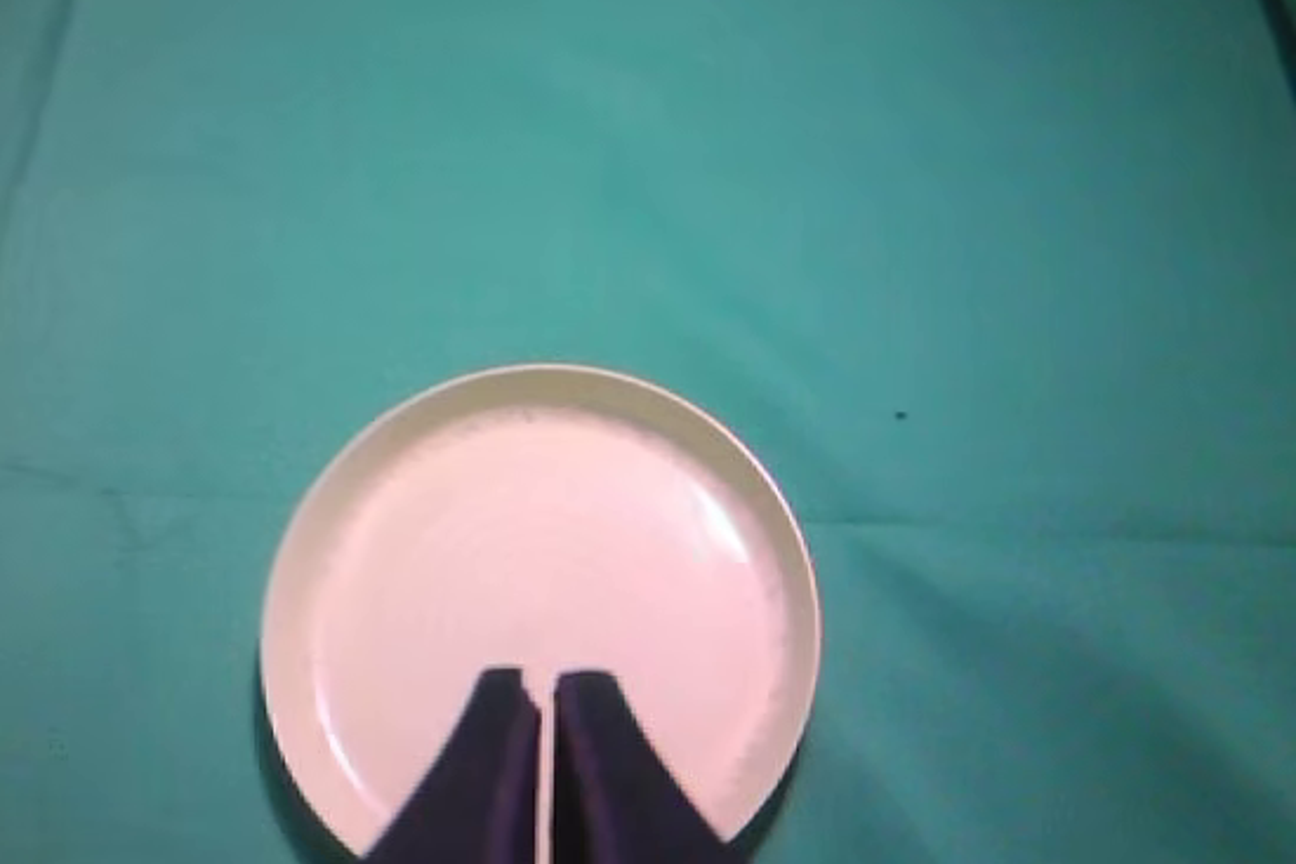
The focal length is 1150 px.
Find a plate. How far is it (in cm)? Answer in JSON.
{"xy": [545, 519], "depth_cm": 43.3}
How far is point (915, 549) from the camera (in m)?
0.419
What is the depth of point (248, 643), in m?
0.431
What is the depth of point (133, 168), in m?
0.551
